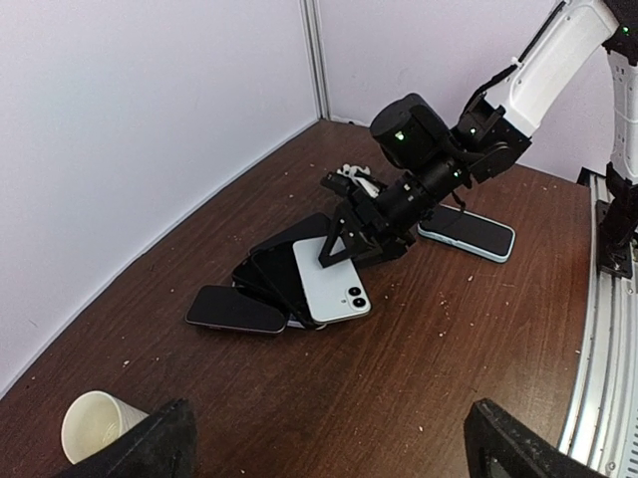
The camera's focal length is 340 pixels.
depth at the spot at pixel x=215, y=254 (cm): 54.2
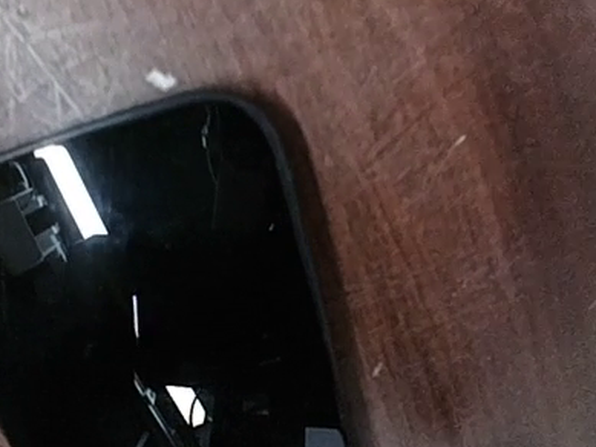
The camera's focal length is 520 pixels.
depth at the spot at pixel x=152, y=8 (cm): 7.5
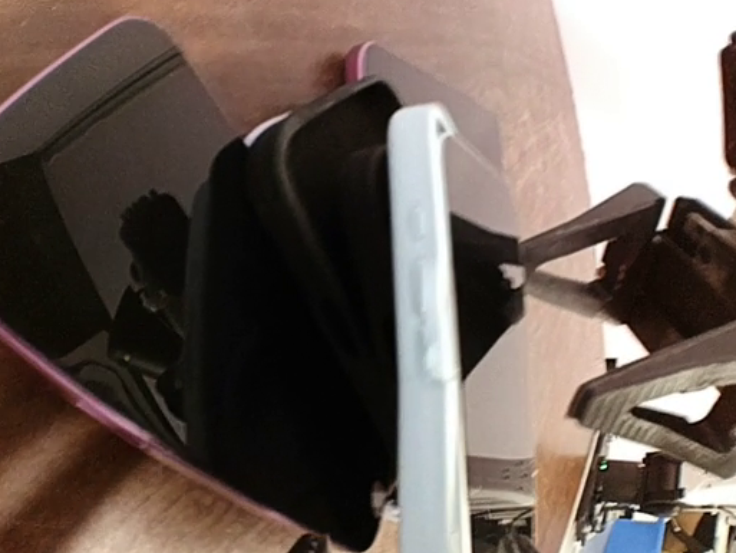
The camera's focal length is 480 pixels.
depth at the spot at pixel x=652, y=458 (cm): 53.2
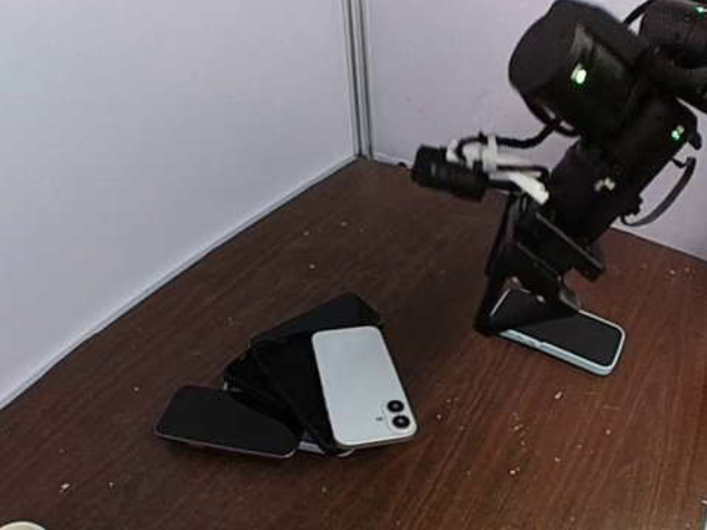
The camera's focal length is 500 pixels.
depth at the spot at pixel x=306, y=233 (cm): 74.0
